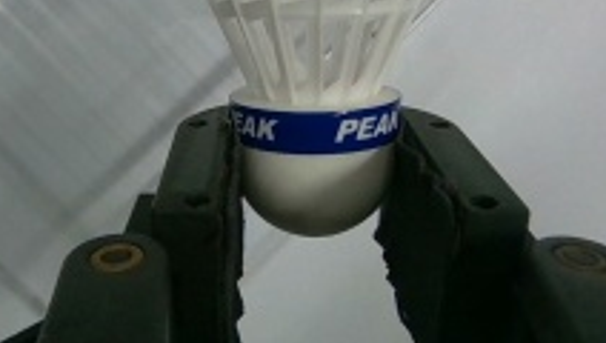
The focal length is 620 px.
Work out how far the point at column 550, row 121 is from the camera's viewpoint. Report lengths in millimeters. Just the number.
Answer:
254
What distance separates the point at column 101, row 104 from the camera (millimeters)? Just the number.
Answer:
218
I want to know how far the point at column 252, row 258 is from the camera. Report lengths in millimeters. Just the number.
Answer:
233
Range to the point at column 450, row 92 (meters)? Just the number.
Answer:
0.244
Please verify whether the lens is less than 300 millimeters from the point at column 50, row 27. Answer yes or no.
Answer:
Yes.
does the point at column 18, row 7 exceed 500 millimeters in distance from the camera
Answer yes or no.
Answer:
No.
